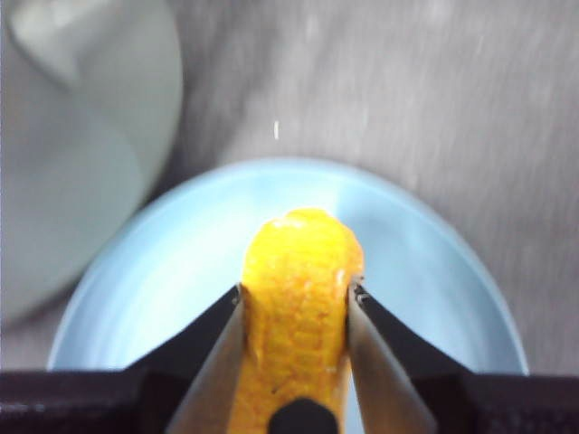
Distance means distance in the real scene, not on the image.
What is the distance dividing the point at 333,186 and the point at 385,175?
34 millimetres

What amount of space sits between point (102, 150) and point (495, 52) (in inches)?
8.44

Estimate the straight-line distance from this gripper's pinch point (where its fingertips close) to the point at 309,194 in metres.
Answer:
0.081

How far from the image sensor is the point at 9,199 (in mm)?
139

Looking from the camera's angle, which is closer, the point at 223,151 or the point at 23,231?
the point at 23,231

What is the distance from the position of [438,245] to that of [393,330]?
0.323 feet

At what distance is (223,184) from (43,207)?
0.077 meters

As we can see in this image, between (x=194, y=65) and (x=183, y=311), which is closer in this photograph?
(x=183, y=311)

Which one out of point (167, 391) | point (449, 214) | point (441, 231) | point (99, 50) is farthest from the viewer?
point (449, 214)

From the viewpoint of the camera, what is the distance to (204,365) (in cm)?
8.3

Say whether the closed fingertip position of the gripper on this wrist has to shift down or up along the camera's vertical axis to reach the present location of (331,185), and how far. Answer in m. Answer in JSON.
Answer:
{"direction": "up", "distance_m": 0.041}

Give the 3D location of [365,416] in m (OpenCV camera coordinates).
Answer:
(0.017, 0.051, 0.105)

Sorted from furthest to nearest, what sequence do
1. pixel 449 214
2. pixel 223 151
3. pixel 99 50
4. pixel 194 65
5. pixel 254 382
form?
pixel 194 65 > pixel 223 151 > pixel 449 214 > pixel 99 50 > pixel 254 382

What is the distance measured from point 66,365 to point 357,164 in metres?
0.171

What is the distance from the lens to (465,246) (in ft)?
0.595

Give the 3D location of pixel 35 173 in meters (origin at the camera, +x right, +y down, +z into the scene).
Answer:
(-0.091, -0.015, 0.142)

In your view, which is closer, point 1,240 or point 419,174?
point 1,240

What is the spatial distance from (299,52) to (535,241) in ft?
0.551

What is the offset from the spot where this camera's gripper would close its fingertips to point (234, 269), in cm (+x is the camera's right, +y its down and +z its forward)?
(-3.1, 0.2, 7.2)

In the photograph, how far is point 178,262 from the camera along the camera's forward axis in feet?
0.676

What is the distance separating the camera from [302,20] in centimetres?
25.7

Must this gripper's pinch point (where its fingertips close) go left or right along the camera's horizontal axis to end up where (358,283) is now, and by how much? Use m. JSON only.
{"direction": "right", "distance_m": 0.019}

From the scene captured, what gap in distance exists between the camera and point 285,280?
0.117 meters

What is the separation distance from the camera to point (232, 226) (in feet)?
0.685

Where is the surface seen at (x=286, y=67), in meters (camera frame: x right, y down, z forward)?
(-0.007, -0.090, 0.248)

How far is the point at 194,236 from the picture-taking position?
20.7 centimetres

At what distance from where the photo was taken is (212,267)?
8.15 inches
